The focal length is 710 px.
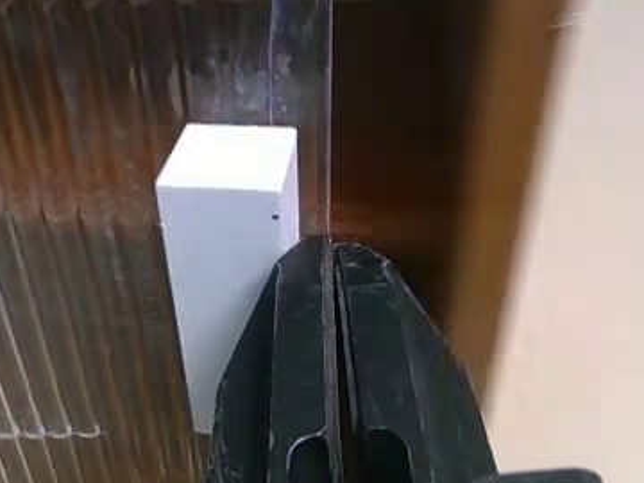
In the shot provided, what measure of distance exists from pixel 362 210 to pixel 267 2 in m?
0.04

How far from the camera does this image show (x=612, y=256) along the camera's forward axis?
0.32 m

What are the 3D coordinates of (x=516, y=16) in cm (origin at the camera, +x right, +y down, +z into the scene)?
(2.8, -3.3, 10.4)

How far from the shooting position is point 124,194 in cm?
11.4

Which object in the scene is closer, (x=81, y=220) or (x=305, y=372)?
(x=305, y=372)

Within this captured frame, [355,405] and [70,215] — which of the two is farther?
[70,215]

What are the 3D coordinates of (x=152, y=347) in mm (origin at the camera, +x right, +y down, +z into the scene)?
(-32, 20, 131)

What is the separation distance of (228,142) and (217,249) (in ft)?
0.05

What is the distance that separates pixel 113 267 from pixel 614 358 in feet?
0.71

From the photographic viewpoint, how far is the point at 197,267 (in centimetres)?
10.1

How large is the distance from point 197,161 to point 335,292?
26 millimetres

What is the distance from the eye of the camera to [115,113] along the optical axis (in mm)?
106

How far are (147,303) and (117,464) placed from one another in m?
0.05

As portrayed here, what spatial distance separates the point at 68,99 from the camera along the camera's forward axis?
10.5cm

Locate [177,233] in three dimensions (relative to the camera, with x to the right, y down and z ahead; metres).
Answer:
(-0.020, -0.001, 0.098)

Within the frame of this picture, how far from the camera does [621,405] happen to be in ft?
0.85

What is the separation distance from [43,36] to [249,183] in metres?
0.04

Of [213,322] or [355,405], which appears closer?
[355,405]

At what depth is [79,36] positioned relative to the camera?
0.325 feet

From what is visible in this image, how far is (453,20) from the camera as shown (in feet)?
0.34

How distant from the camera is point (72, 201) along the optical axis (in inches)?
4.54
